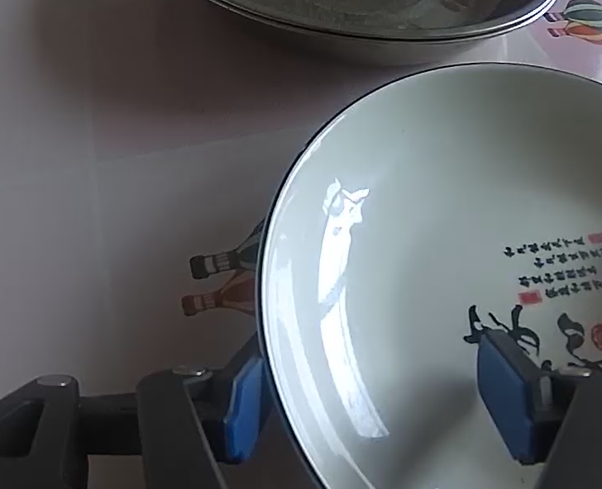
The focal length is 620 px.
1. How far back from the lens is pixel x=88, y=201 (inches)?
Maybe 8 in.
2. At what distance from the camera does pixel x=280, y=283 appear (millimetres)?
It's roughly 149 mm from the lens.
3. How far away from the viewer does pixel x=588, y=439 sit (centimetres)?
Maybe 7 cm.
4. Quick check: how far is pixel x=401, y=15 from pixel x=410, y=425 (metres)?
Around 0.19 m, point to point.
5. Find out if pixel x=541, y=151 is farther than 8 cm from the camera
yes
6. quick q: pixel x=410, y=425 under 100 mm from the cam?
no
